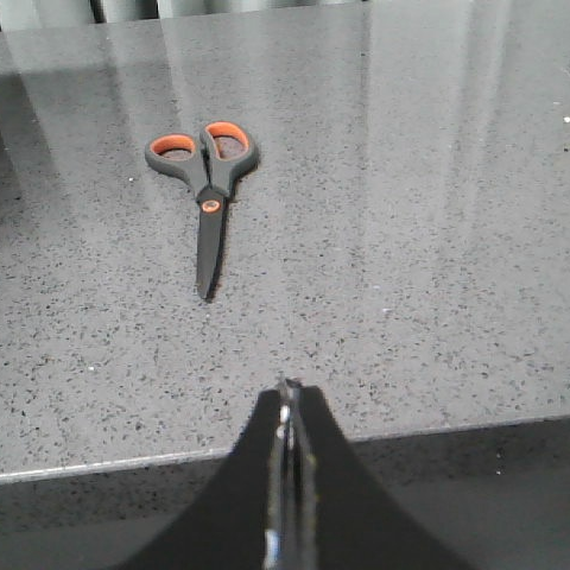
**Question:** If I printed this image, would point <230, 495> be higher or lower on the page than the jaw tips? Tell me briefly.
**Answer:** In the image, point <230, 495> appears lower than the jaw tips.

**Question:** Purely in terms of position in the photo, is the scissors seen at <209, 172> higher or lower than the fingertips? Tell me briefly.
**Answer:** The scissors seen at <209, 172> is higher in the photo.

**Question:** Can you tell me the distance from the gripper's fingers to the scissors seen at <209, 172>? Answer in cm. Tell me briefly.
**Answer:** The scissors seen at <209, 172> is located 30.9 cm from the end effector's fingertips.

